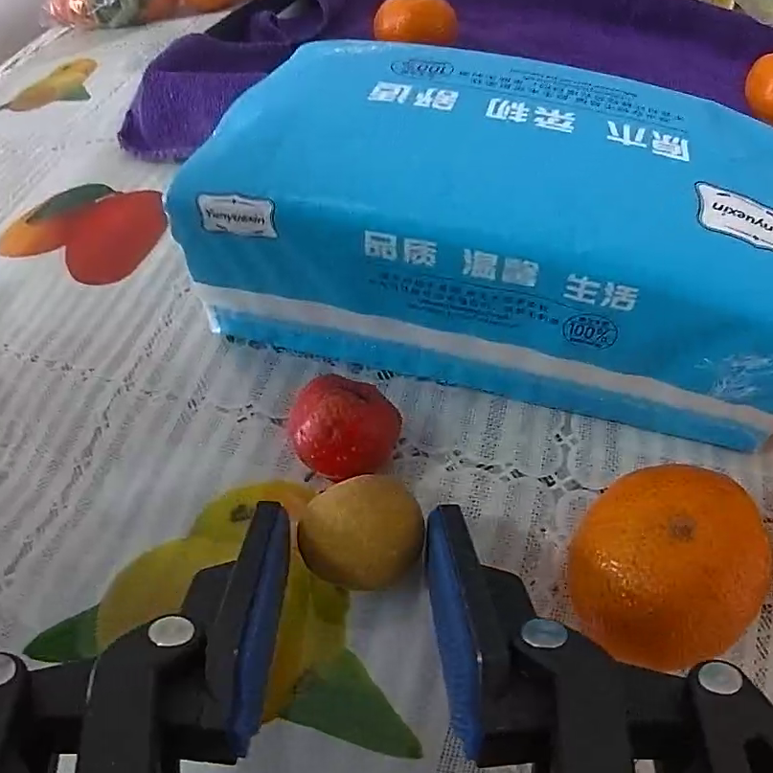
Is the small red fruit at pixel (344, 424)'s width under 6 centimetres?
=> yes
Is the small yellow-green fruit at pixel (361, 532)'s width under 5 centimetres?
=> yes
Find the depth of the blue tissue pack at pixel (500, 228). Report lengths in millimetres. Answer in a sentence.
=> In camera coordinates, the blue tissue pack at pixel (500, 228) has a depth of 107 millimetres.
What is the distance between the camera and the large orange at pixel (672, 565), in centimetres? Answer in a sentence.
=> In camera coordinates, the large orange at pixel (672, 565) has a depth of 9.0 centimetres.
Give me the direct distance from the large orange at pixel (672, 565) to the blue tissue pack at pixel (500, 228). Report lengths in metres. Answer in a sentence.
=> Measured in 3D, the distance from the large orange at pixel (672, 565) to the blue tissue pack at pixel (500, 228) is 0.070 metres.
